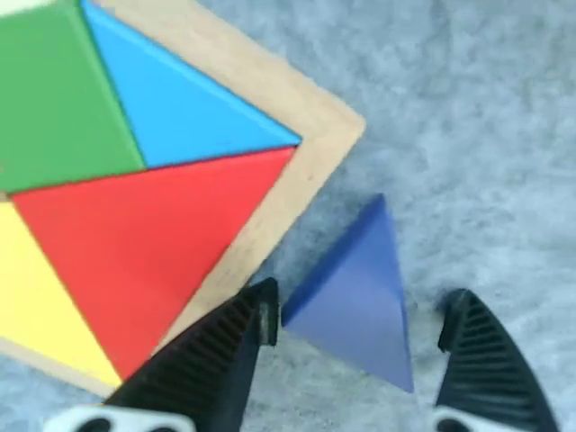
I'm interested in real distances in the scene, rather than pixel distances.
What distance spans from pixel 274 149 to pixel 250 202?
15 mm

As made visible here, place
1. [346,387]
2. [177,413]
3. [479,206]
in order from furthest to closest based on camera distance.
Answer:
[346,387]
[479,206]
[177,413]

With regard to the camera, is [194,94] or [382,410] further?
[382,410]

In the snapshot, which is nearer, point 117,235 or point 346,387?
point 117,235

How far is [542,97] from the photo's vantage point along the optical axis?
86 mm

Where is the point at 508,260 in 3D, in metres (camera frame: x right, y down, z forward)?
(0.054, 0.012, 0.106)

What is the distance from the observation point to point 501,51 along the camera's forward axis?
8.2cm

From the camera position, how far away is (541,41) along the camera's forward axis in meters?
0.08

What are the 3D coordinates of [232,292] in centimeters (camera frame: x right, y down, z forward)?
(-1.8, 2.1, 11.0)

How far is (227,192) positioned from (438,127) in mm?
50

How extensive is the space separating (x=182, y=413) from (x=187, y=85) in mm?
64

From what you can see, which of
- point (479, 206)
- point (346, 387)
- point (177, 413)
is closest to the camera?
point (177, 413)

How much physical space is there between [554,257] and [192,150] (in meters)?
0.09

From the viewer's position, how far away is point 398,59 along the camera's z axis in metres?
0.08

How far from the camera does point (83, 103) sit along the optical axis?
85mm

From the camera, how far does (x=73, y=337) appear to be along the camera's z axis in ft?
0.39

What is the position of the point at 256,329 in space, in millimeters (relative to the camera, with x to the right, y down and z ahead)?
(-11, 30, 107)

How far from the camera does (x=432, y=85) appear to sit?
0.283 feet

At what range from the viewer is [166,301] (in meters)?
0.11

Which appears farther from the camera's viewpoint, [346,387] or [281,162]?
[346,387]

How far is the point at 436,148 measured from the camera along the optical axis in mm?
93

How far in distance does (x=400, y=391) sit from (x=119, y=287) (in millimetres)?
93
